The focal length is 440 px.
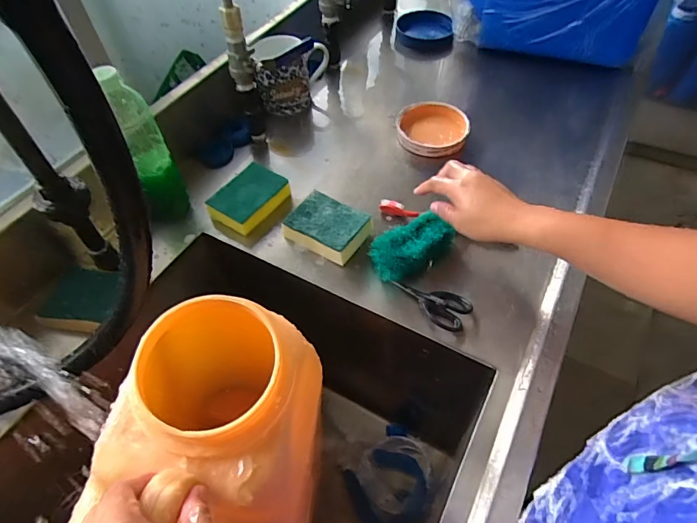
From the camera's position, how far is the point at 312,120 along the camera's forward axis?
2.718 ft

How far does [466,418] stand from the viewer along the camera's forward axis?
69.4 centimetres

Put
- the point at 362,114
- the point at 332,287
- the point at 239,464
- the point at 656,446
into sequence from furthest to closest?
the point at 362,114, the point at 332,287, the point at 239,464, the point at 656,446

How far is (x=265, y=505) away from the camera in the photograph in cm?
32.3

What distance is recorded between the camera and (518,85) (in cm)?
80.4

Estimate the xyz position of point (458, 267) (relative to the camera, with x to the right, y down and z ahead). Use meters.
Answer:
(0.141, 0.007, 0.564)

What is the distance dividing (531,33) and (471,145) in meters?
0.277

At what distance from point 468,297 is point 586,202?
0.241 meters

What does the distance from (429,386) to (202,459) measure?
1.486ft

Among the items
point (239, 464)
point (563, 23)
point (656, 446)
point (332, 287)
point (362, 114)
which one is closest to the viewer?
point (656, 446)

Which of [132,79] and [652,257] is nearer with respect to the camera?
[652,257]

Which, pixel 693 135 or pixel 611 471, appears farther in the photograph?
pixel 693 135

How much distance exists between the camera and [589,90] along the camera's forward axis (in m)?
0.781

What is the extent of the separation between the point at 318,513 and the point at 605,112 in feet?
2.647

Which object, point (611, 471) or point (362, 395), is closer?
point (611, 471)

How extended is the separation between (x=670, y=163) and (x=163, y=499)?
2.164m

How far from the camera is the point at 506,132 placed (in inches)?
28.92

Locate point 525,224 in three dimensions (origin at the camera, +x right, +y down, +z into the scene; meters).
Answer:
(0.182, -0.038, 0.454)

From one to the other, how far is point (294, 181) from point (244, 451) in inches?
17.10

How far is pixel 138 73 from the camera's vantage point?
26.54 inches

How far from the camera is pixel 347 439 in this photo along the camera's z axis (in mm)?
799

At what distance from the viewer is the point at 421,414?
2.390 feet

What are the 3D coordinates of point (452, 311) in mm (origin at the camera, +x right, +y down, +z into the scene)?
(123, 59, 523)
